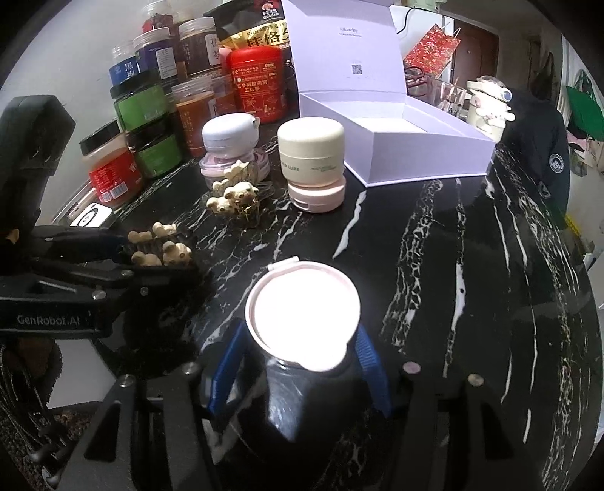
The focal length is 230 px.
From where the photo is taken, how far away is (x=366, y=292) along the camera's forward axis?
0.145m

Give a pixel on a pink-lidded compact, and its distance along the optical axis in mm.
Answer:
(302,314), 114 mm

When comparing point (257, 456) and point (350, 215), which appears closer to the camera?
point (257, 456)

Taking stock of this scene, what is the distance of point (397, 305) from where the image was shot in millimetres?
136

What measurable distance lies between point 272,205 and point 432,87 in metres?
0.427

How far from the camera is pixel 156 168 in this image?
0.259 m

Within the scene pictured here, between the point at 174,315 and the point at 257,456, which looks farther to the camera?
the point at 174,315

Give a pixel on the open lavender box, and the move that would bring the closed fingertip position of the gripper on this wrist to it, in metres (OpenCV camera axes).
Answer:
(396,147), offset (0.093, -0.145, 0.060)

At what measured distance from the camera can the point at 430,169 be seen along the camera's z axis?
0.219 meters

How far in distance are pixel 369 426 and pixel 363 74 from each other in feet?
1.560

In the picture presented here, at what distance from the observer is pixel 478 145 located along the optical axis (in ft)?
0.666

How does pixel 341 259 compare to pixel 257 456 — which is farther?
pixel 341 259

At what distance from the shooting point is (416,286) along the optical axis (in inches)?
5.66

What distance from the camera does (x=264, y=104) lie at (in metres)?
0.333

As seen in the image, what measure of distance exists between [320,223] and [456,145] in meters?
0.195

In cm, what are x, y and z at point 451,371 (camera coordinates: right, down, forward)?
(9.1, 6.5, 10.5)

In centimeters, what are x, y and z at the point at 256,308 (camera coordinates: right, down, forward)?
(-2.3, 2.5, 12.0)

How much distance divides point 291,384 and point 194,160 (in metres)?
0.319

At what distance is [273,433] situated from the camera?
0.309 ft
